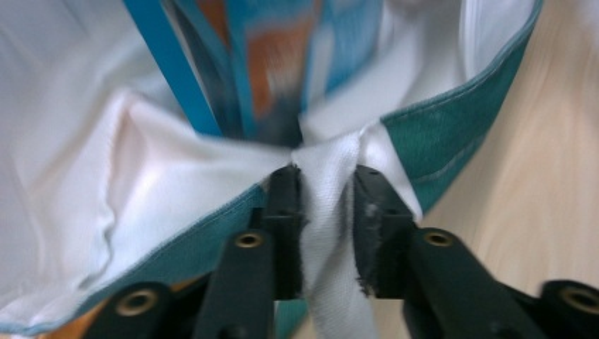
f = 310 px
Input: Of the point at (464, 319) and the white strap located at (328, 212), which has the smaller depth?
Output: point at (464, 319)
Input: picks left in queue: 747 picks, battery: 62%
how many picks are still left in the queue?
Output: There are 747 picks left in the queue.
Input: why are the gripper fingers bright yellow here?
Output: They aren't yellow, the gripper fingers are black.
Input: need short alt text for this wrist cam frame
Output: Black gripper pinching a white cloth strap
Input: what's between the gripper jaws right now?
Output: a white fabric strap
